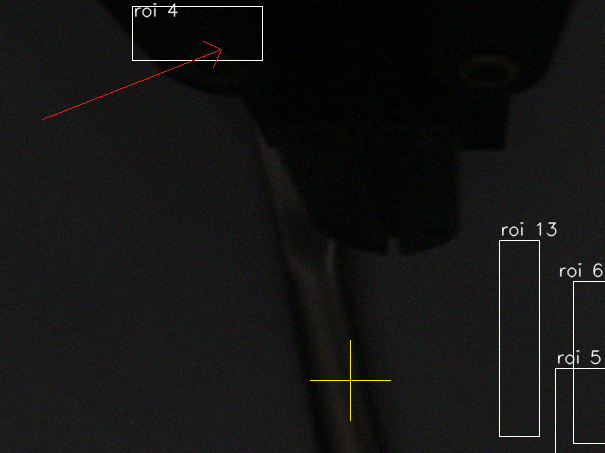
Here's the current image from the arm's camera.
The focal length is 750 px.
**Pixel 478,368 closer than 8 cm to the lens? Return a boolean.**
false

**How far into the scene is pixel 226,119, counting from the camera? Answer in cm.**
11.7 cm.

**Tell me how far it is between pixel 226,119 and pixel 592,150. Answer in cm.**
5.4 cm

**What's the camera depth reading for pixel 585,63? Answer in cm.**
Estimated at 10.1 cm.

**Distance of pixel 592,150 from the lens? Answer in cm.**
I'd estimate 10.4 cm.

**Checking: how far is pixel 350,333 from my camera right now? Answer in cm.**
12.3 cm.

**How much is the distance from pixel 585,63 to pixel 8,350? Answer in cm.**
That's roughly 10.4 cm.

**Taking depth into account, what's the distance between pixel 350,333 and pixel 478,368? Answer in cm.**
Just about 2.2 cm.

